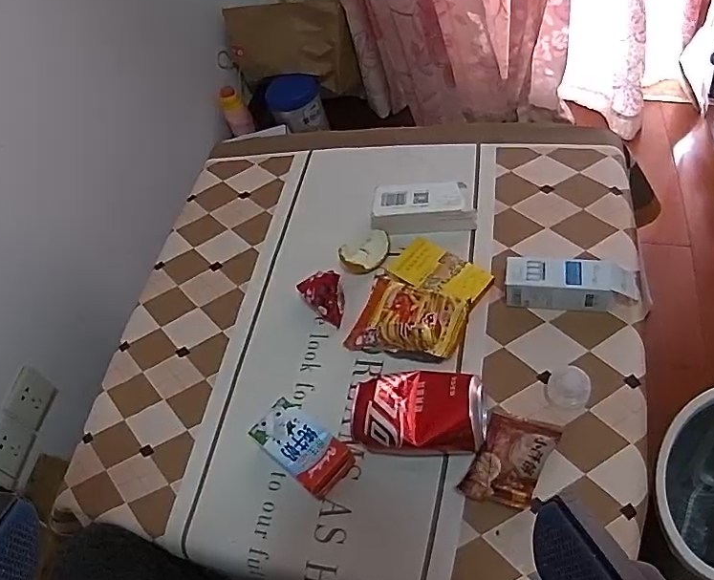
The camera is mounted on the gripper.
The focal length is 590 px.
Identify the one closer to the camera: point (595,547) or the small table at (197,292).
point (595,547)

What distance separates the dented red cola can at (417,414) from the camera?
48.0 cm

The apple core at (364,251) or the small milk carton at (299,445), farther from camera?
the apple core

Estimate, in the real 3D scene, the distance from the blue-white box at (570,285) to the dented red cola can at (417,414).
19.5 cm

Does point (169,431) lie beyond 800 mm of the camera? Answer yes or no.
no

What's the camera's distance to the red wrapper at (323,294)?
60.2 cm

